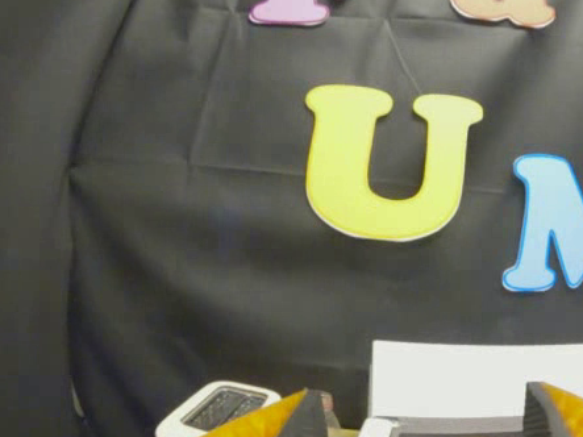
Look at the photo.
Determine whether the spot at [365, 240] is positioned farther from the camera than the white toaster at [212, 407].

Yes

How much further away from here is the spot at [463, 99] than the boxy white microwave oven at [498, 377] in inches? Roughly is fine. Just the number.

11

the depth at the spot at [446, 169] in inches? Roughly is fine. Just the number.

30

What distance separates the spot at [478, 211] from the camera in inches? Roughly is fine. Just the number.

30

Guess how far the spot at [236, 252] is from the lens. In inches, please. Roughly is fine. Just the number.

32

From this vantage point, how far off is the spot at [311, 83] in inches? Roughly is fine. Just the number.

33

